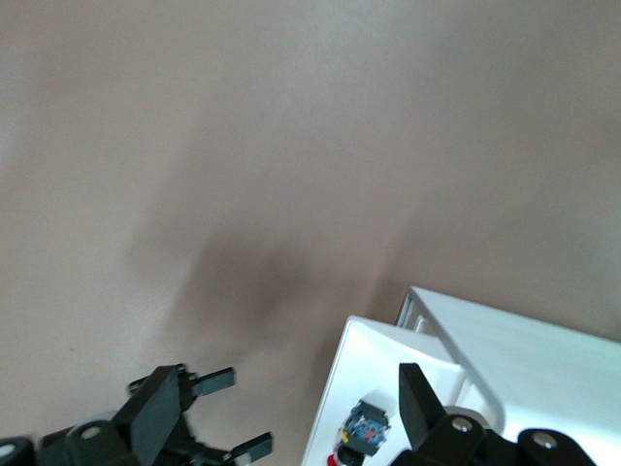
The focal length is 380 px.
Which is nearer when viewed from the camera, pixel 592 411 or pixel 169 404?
pixel 169 404

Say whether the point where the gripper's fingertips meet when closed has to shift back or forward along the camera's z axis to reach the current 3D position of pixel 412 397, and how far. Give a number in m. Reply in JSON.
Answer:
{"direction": "back", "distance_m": 0.039}

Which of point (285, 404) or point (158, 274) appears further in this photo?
point (285, 404)

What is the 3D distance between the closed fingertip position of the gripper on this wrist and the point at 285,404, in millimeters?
454

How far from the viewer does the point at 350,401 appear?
1.319 ft

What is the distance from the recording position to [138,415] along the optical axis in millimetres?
115

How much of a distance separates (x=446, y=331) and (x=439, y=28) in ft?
1.19

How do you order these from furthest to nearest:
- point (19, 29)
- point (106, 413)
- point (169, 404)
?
point (106, 413) > point (19, 29) > point (169, 404)

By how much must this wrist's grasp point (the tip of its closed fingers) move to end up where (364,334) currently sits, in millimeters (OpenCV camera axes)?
(63, 42, 220)

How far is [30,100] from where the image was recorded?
0.48 meters

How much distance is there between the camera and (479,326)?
0.42 metres

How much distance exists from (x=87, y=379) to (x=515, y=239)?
25.96 inches

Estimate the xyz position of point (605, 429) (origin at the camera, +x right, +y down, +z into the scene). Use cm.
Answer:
(20.4, 13.6, 26.0)

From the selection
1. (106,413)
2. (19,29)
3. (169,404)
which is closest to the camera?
(169,404)

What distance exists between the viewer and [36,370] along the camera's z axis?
0.56m

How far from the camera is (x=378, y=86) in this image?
47.7cm

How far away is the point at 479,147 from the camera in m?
0.49

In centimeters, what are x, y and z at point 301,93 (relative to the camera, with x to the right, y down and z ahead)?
(-1.5, -18.0, 47.9)

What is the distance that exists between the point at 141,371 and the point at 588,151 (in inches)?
27.62

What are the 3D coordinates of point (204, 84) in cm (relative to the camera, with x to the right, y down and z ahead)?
(-13.9, -19.1, 47.7)

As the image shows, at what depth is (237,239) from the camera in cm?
51.9

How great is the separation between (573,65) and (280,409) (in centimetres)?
62.0

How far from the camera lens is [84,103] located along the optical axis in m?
0.48

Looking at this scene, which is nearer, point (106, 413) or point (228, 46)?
point (228, 46)

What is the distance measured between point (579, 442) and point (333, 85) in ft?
1.41

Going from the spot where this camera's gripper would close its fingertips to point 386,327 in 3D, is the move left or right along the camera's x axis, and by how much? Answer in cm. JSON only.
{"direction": "right", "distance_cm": 8.5}

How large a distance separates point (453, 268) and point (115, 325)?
49.4 cm
